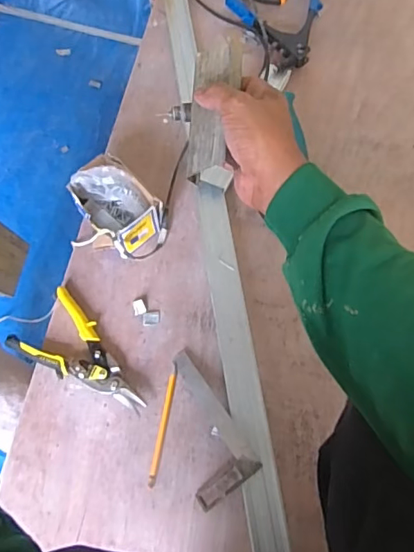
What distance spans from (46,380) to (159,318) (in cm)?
19.9

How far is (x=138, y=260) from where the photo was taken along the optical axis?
0.866 m

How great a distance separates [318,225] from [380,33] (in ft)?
2.807

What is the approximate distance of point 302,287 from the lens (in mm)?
396

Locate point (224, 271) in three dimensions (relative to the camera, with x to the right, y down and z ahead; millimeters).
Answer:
(28, -10, 845)

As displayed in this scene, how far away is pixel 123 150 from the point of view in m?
0.943

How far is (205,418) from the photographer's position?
30.37 inches

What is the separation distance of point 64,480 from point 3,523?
0.389 meters

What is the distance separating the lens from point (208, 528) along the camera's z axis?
718mm

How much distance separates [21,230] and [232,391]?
117.0cm

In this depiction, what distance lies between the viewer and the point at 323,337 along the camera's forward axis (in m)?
0.400

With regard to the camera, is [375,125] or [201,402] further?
[375,125]

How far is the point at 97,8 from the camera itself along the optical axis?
2024 mm

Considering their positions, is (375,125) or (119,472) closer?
(119,472)

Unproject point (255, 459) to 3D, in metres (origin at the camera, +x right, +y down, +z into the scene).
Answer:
(0.066, 0.251, 0.725)

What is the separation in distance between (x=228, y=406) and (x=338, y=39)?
77.7cm

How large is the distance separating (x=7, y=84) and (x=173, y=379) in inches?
62.07

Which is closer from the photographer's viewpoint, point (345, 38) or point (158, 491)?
point (158, 491)

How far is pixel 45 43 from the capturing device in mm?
1952

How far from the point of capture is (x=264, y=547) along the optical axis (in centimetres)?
69.9

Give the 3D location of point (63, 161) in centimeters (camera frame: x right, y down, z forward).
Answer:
(-51.9, -41.7, 180.4)
